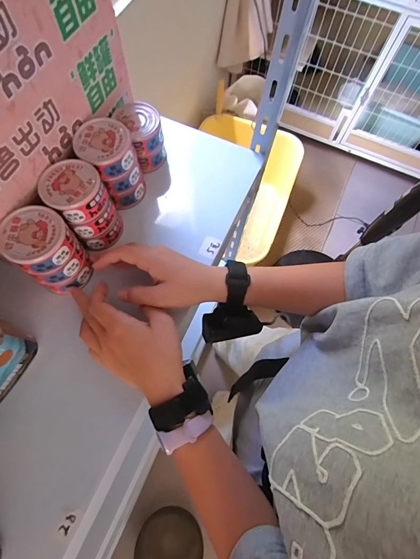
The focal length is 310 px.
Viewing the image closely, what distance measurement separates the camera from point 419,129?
1.413 m

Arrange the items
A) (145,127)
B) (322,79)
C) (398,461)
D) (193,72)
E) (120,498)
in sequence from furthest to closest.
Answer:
(322,79) → (193,72) → (120,498) → (145,127) → (398,461)

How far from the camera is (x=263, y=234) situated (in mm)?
1458

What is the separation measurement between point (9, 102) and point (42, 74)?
4.4cm

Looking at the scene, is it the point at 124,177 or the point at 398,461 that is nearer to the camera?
the point at 398,461

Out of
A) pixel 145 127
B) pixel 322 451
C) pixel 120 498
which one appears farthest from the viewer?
pixel 120 498

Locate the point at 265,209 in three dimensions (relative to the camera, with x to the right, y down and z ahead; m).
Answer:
(0.262, -0.330, 1.469)

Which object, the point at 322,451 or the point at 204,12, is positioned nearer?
the point at 322,451

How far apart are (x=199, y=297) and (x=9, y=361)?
0.658ft

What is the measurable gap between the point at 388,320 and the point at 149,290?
0.748ft

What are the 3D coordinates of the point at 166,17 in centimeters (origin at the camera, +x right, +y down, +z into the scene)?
(-15.4, -93.7, 111.8)

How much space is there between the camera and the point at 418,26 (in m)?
1.094

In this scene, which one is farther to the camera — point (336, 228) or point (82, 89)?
point (336, 228)

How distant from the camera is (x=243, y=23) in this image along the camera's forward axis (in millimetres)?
1206

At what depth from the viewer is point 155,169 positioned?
0.454 m

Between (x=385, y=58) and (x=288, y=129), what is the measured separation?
53.2cm

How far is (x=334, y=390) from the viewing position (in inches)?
11.53

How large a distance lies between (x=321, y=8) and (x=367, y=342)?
4.646ft

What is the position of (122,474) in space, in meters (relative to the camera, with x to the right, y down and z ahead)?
(-0.328, 0.735, 1.175)

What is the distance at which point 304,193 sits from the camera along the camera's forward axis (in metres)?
1.568

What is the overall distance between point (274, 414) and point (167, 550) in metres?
1.045

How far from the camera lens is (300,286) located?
1.175 ft

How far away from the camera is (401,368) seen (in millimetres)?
233
